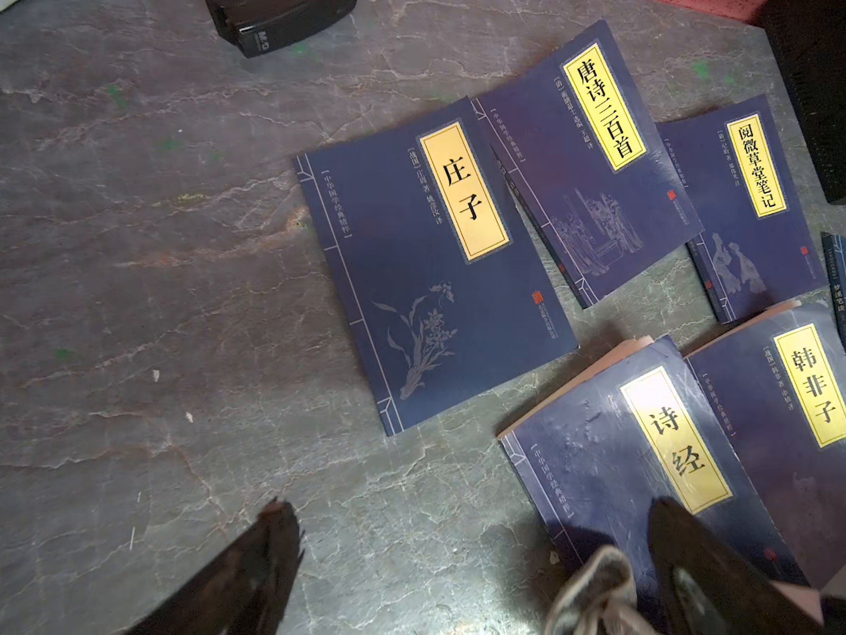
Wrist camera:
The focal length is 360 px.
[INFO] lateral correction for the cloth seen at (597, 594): Right
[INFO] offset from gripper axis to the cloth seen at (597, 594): 7.4 cm right, 14.8 cm down
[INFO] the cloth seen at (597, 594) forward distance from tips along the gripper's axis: 5.7 cm
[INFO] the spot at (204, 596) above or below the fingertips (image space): Below
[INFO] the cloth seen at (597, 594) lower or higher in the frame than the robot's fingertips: Lower
